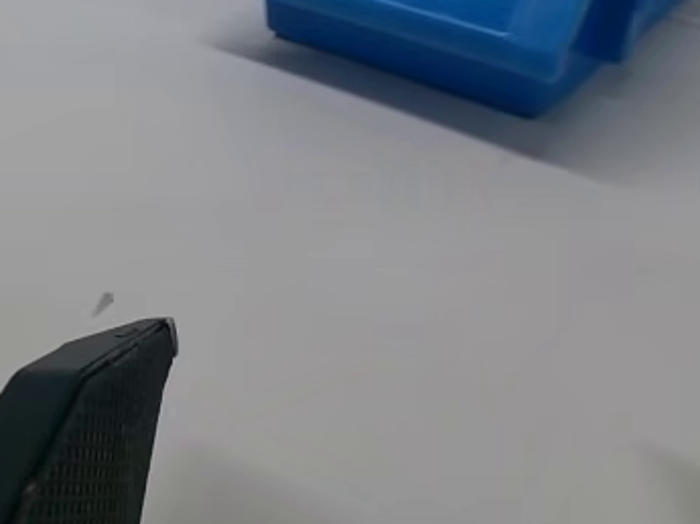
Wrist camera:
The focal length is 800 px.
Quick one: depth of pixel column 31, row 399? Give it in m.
0.073 m
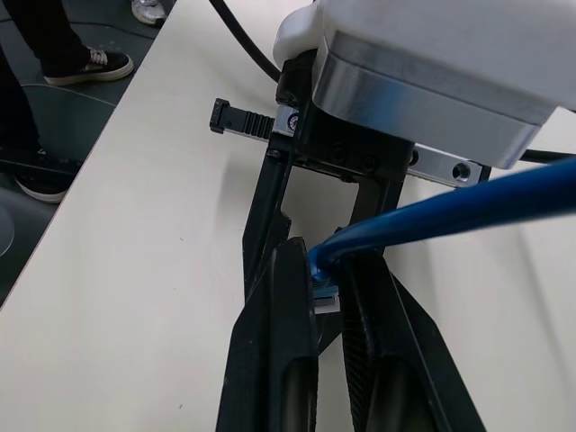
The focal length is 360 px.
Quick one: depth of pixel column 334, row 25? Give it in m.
0.065 m
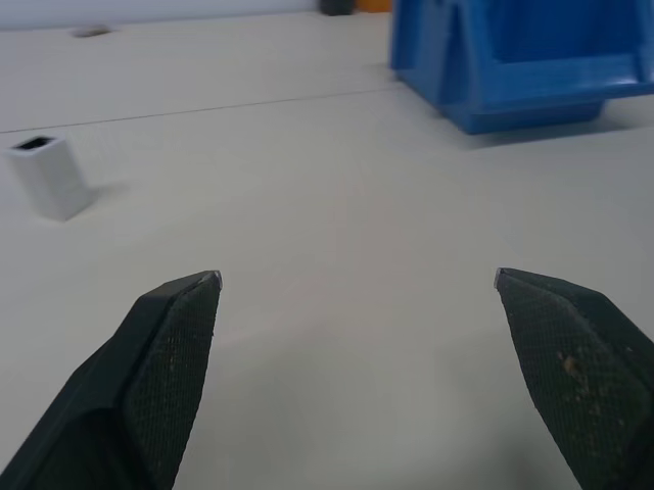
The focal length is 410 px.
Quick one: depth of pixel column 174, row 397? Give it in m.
0.072 m
